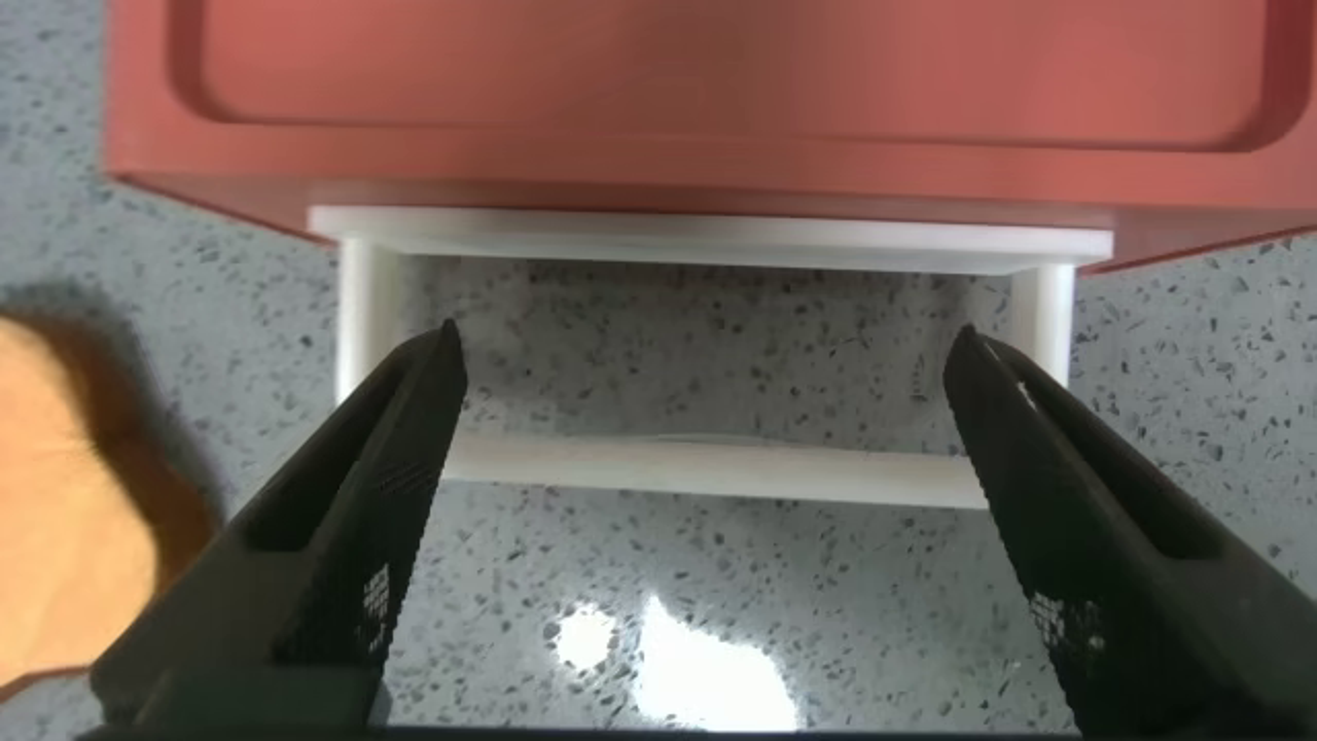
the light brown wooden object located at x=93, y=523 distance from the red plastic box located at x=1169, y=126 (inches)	9.3
